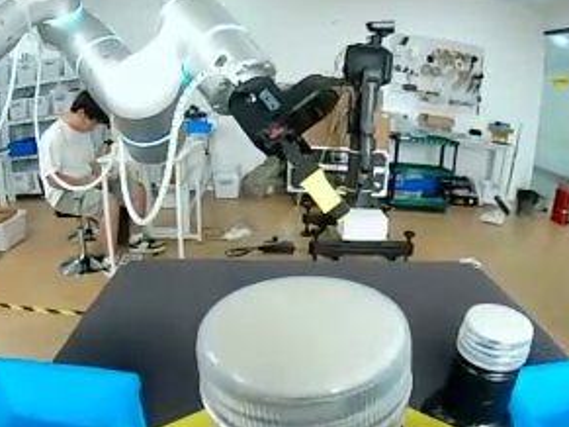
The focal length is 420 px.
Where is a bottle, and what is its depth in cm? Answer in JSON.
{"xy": [495, 335], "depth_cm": 19.2}
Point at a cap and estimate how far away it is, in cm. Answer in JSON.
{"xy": [304, 355], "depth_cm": 7.7}
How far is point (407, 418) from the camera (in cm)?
10.2
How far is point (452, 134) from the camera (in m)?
4.296
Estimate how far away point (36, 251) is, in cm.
249.6
